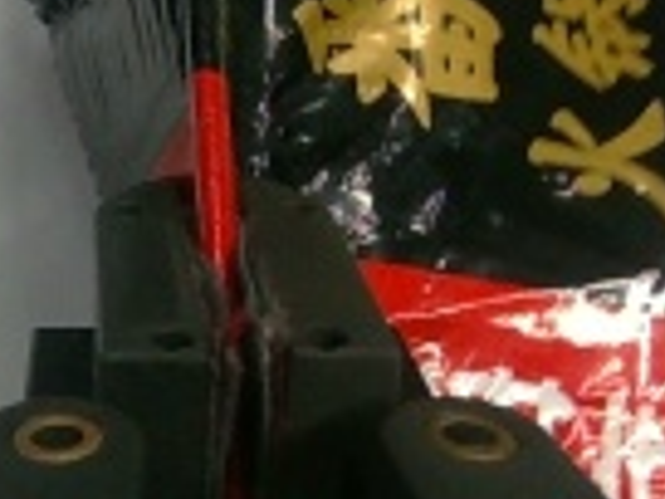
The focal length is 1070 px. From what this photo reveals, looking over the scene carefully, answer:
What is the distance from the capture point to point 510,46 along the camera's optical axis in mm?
124

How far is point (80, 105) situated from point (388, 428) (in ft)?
0.265

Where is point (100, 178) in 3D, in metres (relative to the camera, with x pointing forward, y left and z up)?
(0.139, 0.031, 0.009)

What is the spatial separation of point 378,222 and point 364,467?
0.037 metres

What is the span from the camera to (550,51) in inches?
4.96

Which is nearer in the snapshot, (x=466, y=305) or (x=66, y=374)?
(x=66, y=374)

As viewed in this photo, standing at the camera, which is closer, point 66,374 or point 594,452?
point 66,374

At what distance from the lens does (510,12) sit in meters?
0.127

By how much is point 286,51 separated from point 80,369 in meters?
0.045

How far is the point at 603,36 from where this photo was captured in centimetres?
13.2

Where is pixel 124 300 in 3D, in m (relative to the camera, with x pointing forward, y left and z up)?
(0.084, 0.017, -0.004)

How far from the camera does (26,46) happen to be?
155 mm

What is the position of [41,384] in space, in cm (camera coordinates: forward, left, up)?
(8.6, 2.4, -1.1)

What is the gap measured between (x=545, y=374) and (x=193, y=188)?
0.126ft

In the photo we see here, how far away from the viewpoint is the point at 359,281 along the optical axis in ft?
0.291

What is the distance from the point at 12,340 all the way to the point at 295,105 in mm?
51

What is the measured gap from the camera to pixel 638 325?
11.3 cm

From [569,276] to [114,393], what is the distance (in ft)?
0.174

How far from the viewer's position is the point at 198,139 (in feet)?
0.325

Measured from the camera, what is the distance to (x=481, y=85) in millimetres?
118
